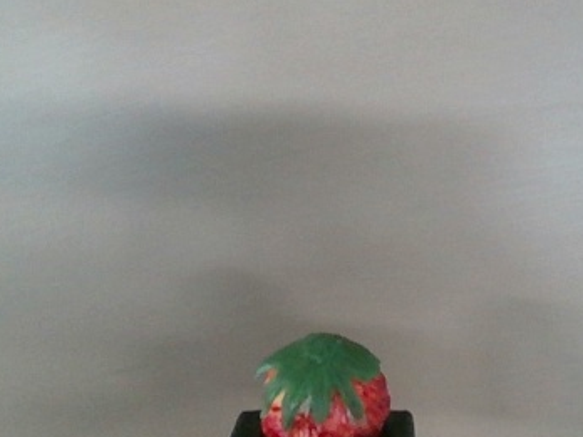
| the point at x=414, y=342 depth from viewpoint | 232mm. |
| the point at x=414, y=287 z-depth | 229mm. |
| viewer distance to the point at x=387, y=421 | 149mm. |
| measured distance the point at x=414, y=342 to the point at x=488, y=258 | 40mm. |
